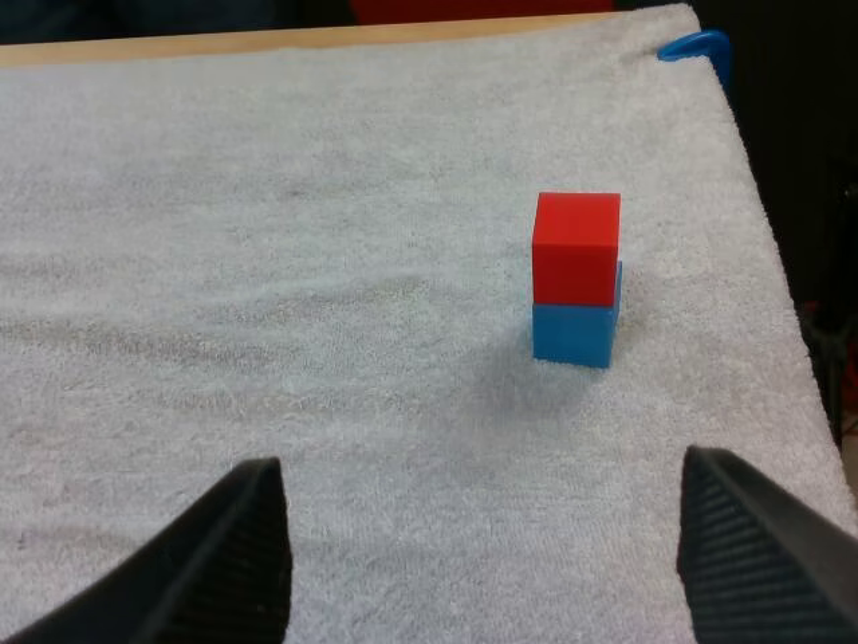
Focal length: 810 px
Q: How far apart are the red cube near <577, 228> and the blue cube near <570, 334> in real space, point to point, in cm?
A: about 5.8 cm
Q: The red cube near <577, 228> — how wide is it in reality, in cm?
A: about 3.8 cm
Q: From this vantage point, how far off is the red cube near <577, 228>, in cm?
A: about 37.7 cm
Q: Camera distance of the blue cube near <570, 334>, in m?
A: about 0.408 m
